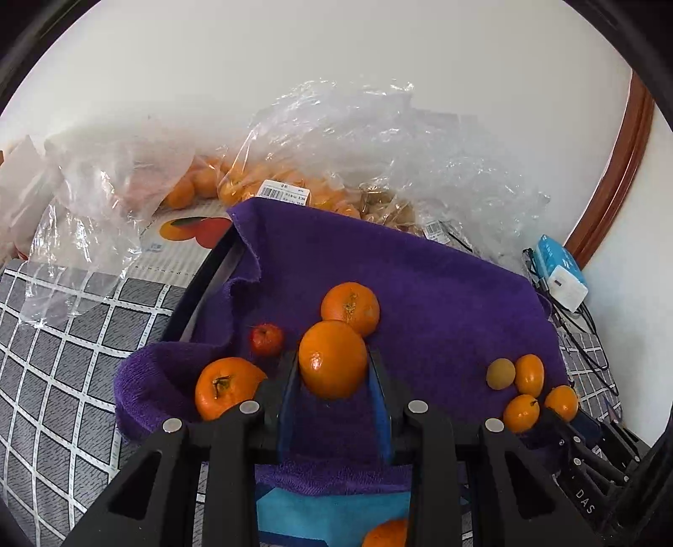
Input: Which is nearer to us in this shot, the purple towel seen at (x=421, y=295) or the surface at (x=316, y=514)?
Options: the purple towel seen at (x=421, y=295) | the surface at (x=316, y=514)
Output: the surface at (x=316, y=514)
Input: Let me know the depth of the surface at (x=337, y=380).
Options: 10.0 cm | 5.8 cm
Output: 10.0 cm
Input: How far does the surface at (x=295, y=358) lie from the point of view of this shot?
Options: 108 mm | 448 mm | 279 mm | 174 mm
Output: 108 mm
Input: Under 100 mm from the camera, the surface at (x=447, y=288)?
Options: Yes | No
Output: No
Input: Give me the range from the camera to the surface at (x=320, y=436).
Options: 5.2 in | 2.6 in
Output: 5.2 in
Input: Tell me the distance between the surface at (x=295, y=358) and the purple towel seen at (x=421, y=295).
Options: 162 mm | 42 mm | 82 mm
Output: 162 mm
